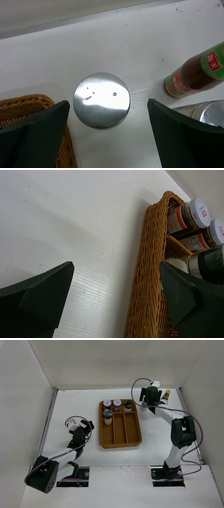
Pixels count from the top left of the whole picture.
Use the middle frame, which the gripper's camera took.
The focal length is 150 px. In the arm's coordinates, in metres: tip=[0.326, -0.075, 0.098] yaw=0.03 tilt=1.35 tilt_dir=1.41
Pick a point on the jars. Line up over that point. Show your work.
Jars: at (193, 216)
Going straight down, the gripper lands at: (79, 278)
Offset right in the image ≈ 0.166 m
Offset up in the image ≈ 0.121 m
Image right, in the arm's axes = (cos(yaw), sin(yaw)) = (cos(0.03), sin(0.03)) = (1.000, 0.030)
Image up, in the arm's axes = (-sin(yaw), cos(yaw)) = (-0.030, 1.000)
Move = offset right × image right + offset up × image up = 0.166 × (1.000, 0.030) + 0.121 × (-0.030, 1.000) = (0.162, 0.126) m
Target = tip + move = (0.326, -0.075) + (0.162, 0.126) = (0.488, 0.051) m
Length of the move = √(0.162² + 0.126²) = 0.205 m
Lined up already (within 0.02 m)? 0.205 ≥ 0.02, so no
